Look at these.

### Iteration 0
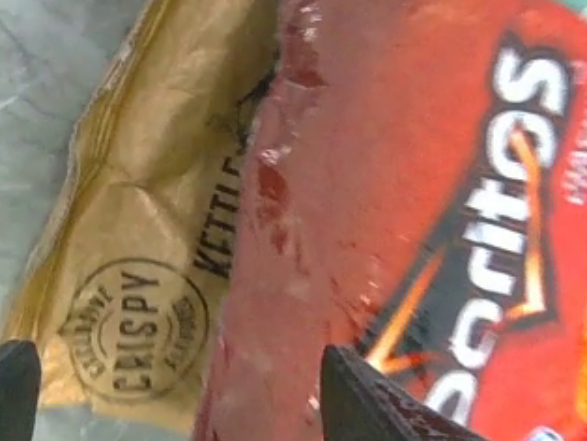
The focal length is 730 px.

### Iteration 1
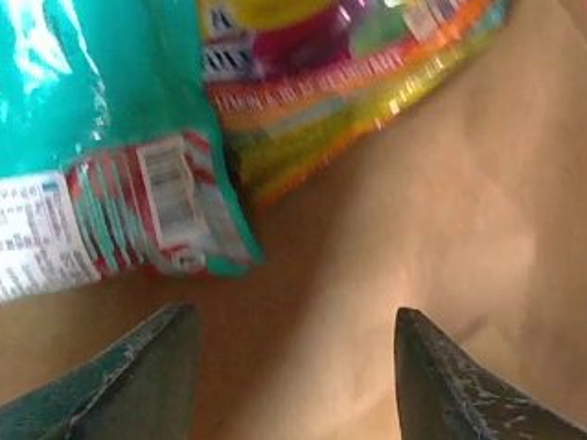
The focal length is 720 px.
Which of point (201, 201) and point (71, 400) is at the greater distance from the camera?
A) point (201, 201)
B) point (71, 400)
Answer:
A
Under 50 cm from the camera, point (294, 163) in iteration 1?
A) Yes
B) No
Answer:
A
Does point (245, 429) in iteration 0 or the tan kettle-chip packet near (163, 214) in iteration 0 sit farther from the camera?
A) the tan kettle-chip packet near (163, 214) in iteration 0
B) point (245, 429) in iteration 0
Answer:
A
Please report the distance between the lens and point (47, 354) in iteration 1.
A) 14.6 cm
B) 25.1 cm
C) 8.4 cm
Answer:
B
